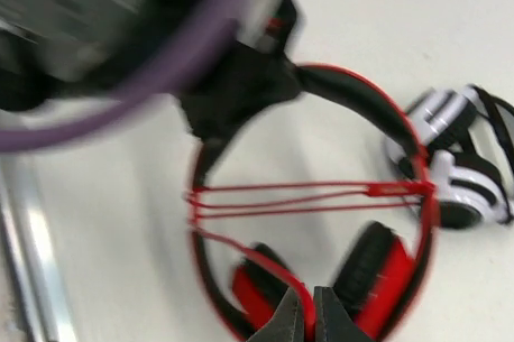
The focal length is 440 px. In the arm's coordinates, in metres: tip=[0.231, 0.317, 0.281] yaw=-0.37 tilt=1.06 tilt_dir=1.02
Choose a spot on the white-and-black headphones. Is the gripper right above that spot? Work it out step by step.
White-and-black headphones: pixel (473, 195)
Going straight down, the gripper lands at: (236, 296)
Error right in the image ~ 0.233 m
Error up in the image ~ 0.094 m
Image right, in the arm's axes = (cos(yaw), sin(yaw)) = (cos(-0.37), sin(-0.37)) = (0.932, -0.362)
Image up, in the arm's axes = (-sin(yaw), cos(yaw)) = (0.362, 0.932)
Move = error right * image right + error up * image up = 0.233 * (0.932, -0.362) + 0.094 * (0.362, 0.932) = (0.251, 0.003) m
Goal = tip + move = (0.231, 0.317) + (0.251, 0.003) = (0.482, 0.320) m
Length of the move = sqrt(0.251**2 + 0.003**2) = 0.251 m
Lined up (within 0.02 m)? 0.251 >= 0.02, so no
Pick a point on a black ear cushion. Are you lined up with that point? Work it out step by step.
Black ear cushion: pixel (355, 282)
Going straight down, the gripper lands at: (236, 296)
Error right in the image ~ 0.073 m
Error up in the image ~ 0.008 m
Image right, in the arm's axes = (cos(yaw), sin(yaw)) = (cos(-0.37), sin(-0.37)) = (0.932, -0.362)
Image up, in the arm's axes = (-sin(yaw), cos(yaw)) = (0.362, 0.932)
Move = error right * image right + error up * image up = 0.073 * (0.932, -0.362) + 0.008 * (0.362, 0.932) = (0.071, -0.019) m
Goal = tip + move = (0.231, 0.317) + (0.071, -0.019) = (0.302, 0.298) m
Length of the move = sqrt(0.071**2 + (-0.019)**2) = 0.073 m
Lined up (within 0.02 m)? 0.073 >= 0.02, so no
